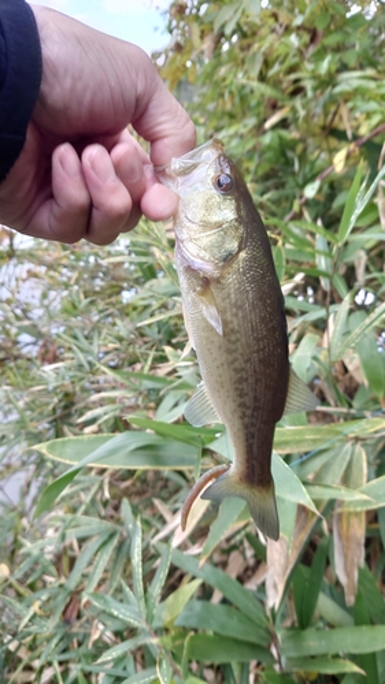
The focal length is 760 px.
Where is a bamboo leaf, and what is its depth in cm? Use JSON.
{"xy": [137, 567], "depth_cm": 65.5}
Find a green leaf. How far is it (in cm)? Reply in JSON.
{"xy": [111, 457], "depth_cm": 61.0}
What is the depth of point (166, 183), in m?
0.537
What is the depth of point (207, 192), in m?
0.511
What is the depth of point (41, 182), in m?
0.597
